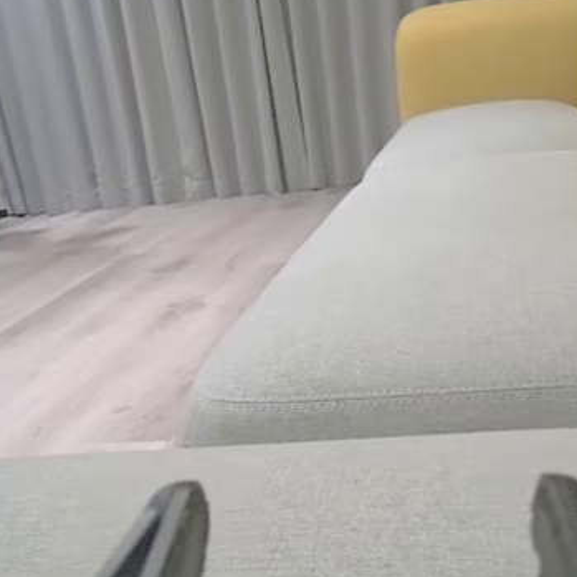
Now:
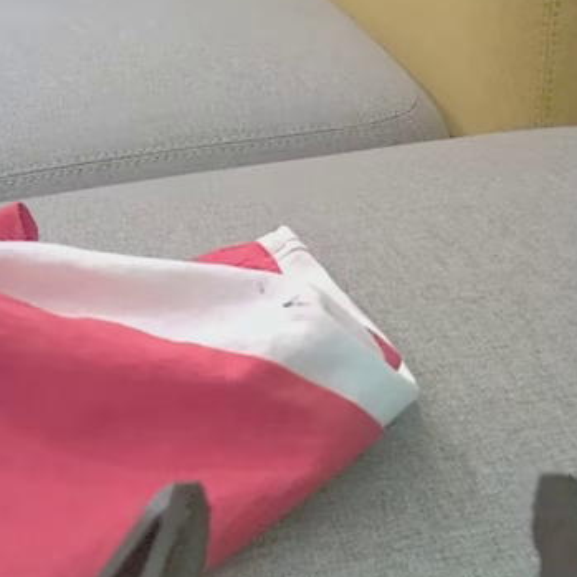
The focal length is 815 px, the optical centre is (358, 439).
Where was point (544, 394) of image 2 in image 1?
out of view
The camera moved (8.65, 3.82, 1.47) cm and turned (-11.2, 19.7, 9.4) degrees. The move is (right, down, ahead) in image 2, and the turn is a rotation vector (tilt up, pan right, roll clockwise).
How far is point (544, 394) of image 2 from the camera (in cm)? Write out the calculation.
Match in image 1: out of view, so can't triangulate
Estimated depth ≈ 24.6 cm
